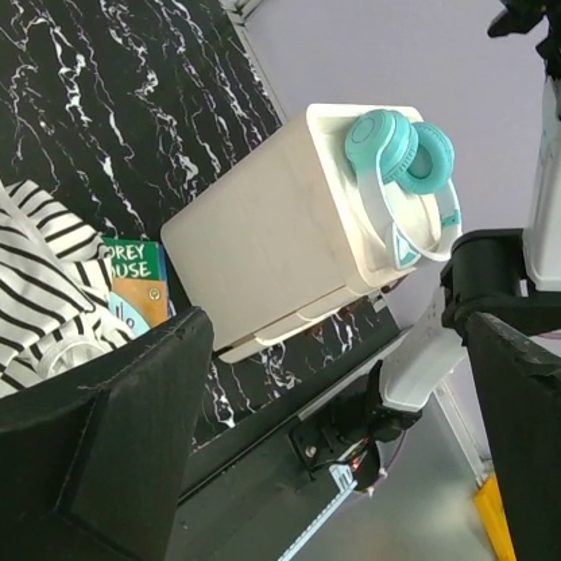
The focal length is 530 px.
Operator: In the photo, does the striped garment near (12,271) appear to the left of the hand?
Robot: Yes.
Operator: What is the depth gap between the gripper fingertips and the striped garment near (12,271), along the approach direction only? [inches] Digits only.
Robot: 7.5
